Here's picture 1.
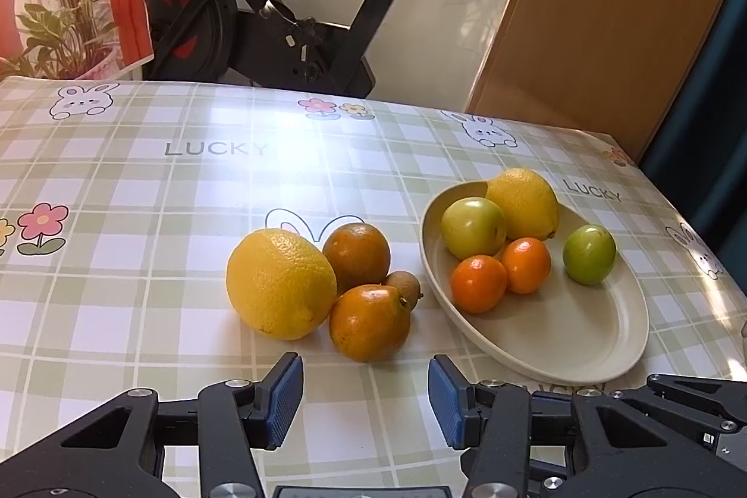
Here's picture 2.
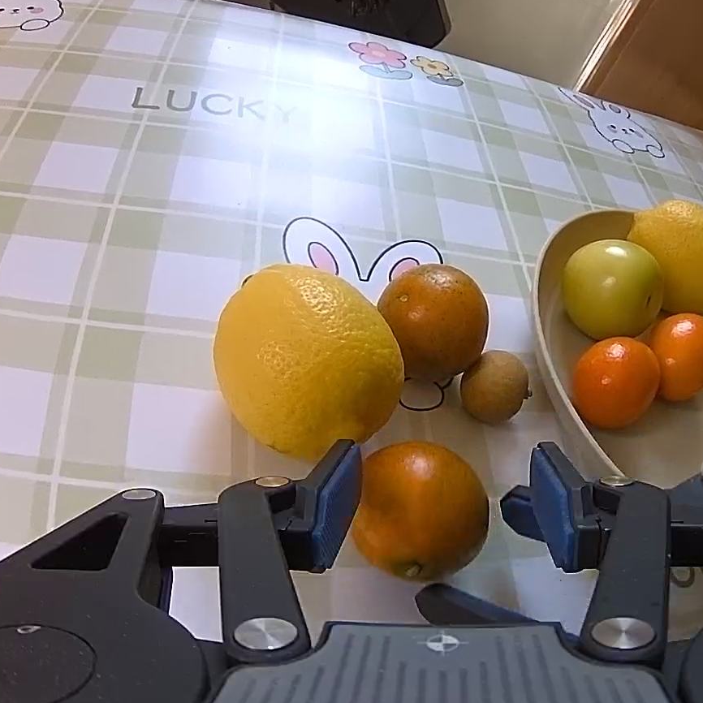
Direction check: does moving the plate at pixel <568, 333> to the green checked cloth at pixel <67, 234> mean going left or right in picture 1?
left
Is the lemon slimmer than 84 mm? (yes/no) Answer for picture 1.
yes
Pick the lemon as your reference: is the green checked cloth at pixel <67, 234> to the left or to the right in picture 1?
left
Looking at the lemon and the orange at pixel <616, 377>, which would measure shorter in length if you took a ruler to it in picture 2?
the orange
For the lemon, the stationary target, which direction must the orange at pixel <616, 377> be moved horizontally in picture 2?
left
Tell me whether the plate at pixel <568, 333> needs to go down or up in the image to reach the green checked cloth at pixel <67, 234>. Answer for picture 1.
up
